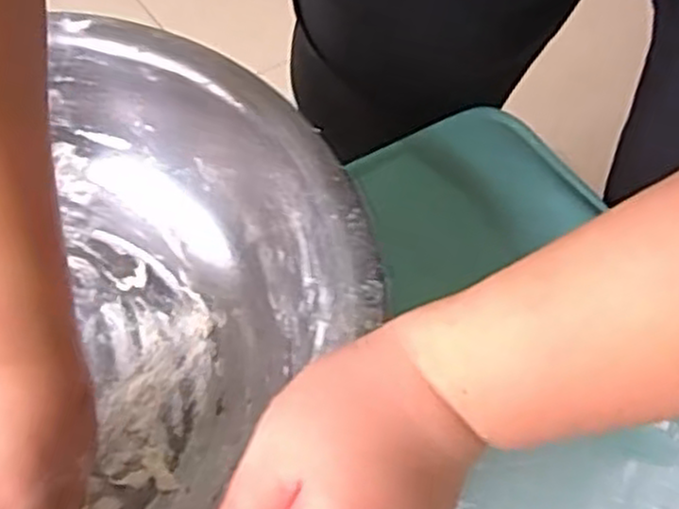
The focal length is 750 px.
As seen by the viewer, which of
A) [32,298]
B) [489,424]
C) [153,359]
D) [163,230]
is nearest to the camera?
[489,424]

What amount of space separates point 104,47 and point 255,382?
0.639ft

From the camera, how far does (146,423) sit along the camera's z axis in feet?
1.224

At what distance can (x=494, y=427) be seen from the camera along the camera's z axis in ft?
0.790

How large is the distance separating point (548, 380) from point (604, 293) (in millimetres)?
29

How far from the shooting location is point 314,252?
1.125ft

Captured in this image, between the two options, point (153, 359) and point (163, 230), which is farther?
point (163, 230)

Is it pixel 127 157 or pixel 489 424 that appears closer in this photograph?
pixel 489 424

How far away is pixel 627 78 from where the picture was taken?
53.2 centimetres

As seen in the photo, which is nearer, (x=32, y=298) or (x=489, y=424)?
(x=489, y=424)

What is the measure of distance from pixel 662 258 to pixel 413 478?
3.69 inches

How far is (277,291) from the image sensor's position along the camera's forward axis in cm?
38.8

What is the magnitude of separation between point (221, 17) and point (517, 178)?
245 mm

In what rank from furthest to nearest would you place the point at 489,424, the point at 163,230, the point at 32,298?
the point at 163,230, the point at 32,298, the point at 489,424

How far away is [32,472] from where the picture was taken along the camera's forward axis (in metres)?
0.272

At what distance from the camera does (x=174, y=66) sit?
1.262ft

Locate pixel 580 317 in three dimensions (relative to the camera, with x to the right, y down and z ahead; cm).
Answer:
(6.4, 1.8, 22.6)

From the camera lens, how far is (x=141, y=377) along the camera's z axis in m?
0.387

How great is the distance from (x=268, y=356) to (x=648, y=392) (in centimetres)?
19.9

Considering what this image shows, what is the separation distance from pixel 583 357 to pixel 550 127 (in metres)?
0.364

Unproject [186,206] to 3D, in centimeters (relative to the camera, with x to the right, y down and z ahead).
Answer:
(-9.1, -2.8, 42.6)

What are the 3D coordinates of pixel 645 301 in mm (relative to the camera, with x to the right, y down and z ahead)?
(78, 13, 221)

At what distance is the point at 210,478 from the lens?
1.166 feet
